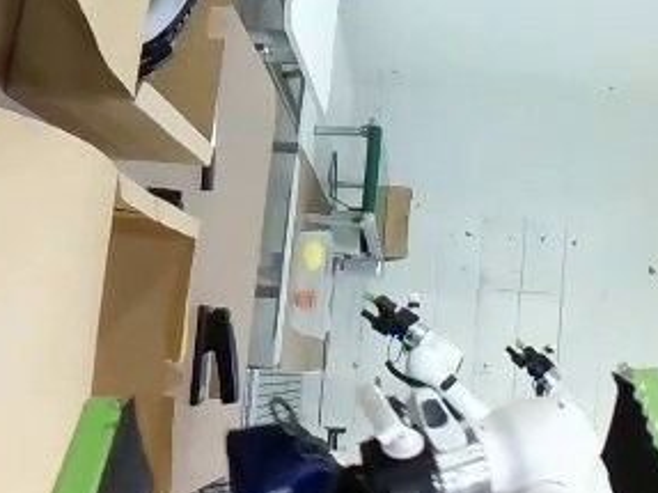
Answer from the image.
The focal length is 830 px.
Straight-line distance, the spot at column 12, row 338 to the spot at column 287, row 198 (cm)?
200.4 centimeters or so.
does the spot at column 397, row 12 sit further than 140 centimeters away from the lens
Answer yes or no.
yes
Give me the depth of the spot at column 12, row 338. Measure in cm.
35.0 centimeters or so.
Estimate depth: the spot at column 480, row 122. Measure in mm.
3954 millimeters or so.
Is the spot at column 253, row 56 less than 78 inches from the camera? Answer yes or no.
yes
